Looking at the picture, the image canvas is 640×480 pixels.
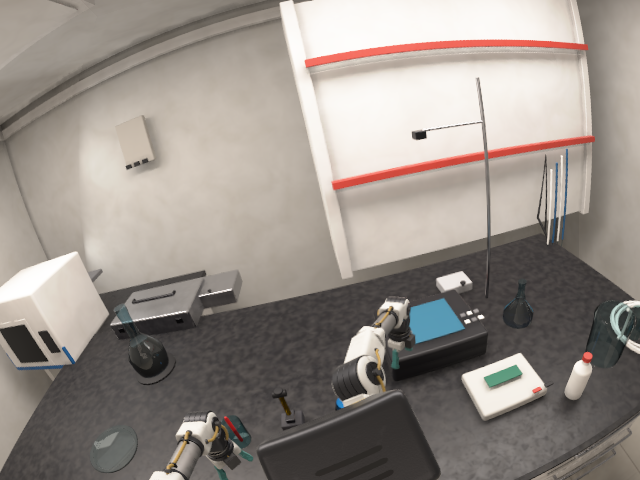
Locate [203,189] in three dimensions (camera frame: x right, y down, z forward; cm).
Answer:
(-106.6, -46.2, 287.0)

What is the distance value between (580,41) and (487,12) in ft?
2.977

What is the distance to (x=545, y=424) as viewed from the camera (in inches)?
35.04

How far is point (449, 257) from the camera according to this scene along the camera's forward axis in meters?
3.353

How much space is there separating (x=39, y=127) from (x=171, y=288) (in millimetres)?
2363

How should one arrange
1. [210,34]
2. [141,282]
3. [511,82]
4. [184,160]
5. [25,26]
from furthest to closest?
[141,282], [184,160], [210,34], [511,82], [25,26]

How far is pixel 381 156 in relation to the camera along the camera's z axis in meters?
2.006

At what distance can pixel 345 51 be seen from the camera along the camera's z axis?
173.4cm

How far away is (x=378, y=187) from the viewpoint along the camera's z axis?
208.5 centimetres

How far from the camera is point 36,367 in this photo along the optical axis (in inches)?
71.68

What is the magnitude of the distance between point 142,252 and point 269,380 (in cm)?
229.6

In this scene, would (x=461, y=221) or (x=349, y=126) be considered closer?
(x=349, y=126)

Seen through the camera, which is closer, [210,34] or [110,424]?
[110,424]

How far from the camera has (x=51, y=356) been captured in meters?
1.776

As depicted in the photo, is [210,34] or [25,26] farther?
[210,34]

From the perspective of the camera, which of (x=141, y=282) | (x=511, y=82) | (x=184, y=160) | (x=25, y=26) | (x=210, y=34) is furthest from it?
(x=141, y=282)

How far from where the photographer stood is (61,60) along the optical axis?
5.842 ft

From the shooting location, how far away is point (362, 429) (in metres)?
0.155

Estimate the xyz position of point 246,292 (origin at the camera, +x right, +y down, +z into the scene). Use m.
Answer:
(-0.759, 0.542, 3.323)

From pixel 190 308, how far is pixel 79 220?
6.597 feet

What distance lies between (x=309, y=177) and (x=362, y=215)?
3.065 feet

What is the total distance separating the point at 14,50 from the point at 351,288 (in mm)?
2611

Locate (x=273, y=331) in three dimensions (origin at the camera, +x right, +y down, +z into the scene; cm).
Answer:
(-26.8, 52.6, 183.8)
